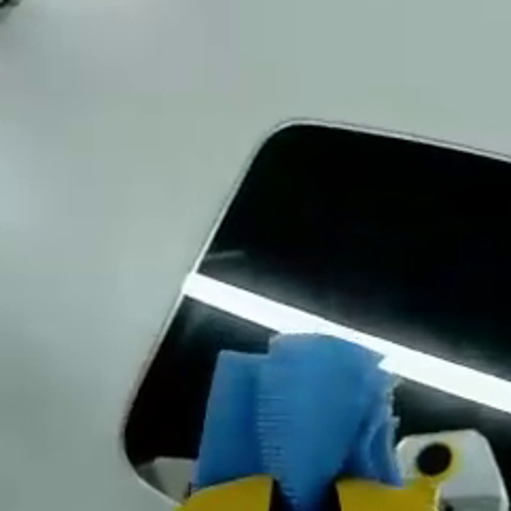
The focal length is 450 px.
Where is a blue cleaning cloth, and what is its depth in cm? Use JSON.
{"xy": [302, 412], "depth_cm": 11.1}
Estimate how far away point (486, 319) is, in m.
0.133
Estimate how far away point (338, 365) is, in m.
0.120
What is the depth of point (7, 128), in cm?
30.7
